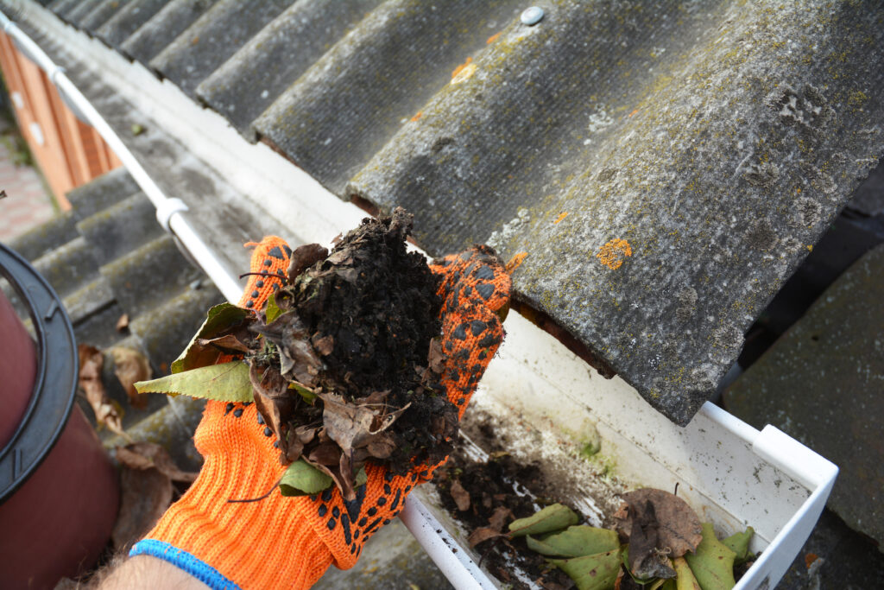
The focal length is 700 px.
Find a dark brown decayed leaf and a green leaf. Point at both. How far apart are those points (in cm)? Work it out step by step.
Dark brown decayed leaf: at (270, 401), depth ≈ 37.6 cm
Green leaf: at (205, 383), depth ≈ 39.6 cm
Gap in the image plane ≈ 4.2 cm
Depth gap = 39.6 - 37.6 = 2.0 cm
Total distance = √(gap in the image plane² + depth gap²) = √(4.2² + 2.0²) = 4.7 cm
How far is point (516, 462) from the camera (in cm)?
51.3
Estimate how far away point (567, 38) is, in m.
0.519
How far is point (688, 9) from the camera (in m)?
0.521
